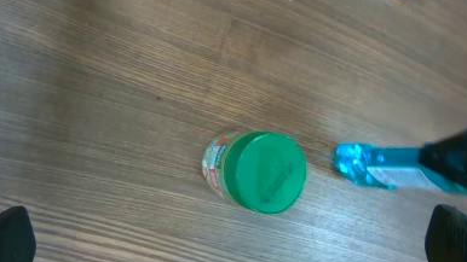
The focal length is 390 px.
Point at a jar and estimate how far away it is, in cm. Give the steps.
Location: (253, 162)
Opposite edges: (254, 132), (254, 210)
Size in pixels = 210 - 132 = 78 px
Real size ≈ 6.2 cm
Distance from the camera = focal length · real size / size in pixels = 390 · 6.2 / 78 = 31.0 cm
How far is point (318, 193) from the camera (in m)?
0.429
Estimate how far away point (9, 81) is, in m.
0.323
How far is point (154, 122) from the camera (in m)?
0.367
